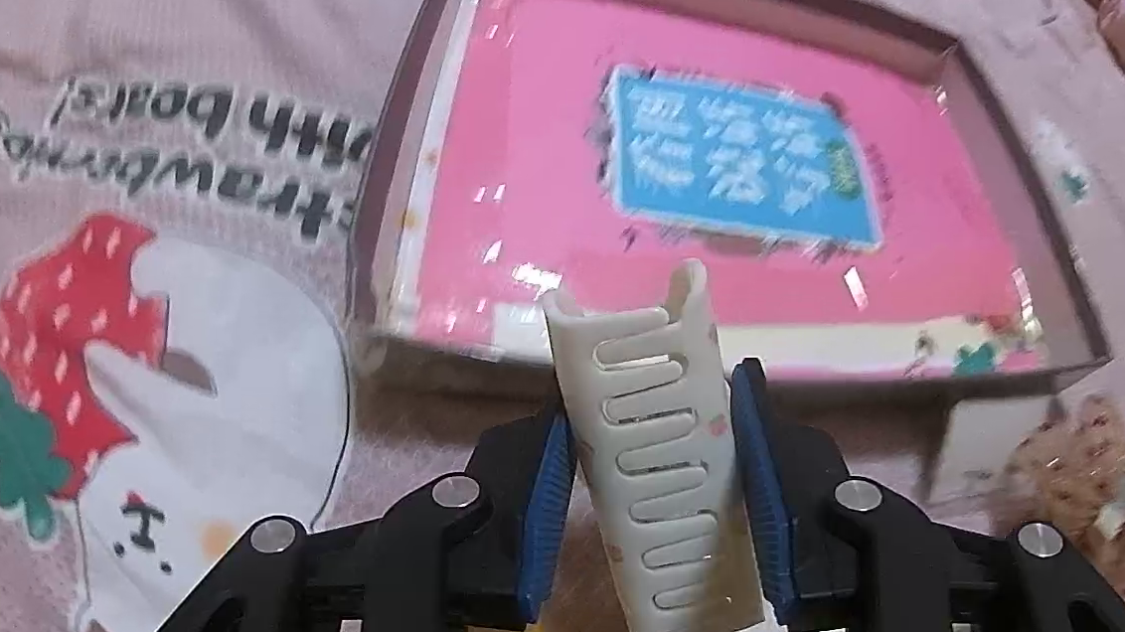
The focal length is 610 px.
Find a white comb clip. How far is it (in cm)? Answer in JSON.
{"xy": [641, 381], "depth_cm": 9.6}
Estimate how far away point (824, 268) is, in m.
0.243
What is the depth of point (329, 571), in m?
0.064
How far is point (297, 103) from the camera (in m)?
0.202
